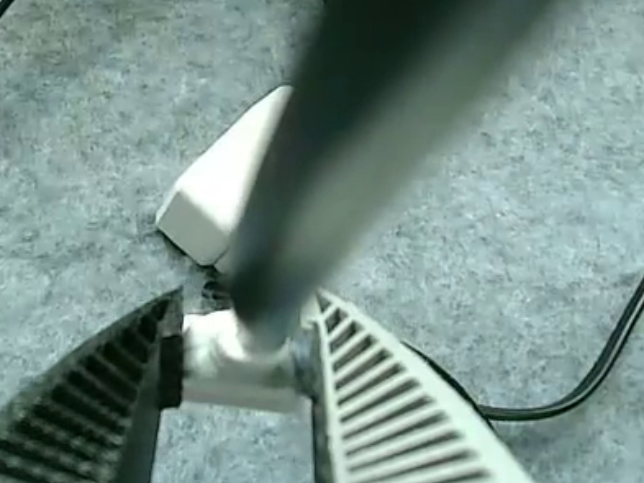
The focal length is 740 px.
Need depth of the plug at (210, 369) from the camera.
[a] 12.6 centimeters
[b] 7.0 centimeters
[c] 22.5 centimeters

a

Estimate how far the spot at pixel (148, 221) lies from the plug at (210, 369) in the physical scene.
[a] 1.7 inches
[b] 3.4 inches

b

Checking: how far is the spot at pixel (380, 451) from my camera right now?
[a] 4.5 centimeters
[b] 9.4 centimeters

b

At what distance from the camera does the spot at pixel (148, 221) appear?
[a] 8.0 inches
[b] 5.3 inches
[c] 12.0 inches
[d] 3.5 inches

a

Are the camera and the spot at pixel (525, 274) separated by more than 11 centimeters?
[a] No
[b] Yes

b

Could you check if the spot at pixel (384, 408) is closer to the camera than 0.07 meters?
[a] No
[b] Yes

a

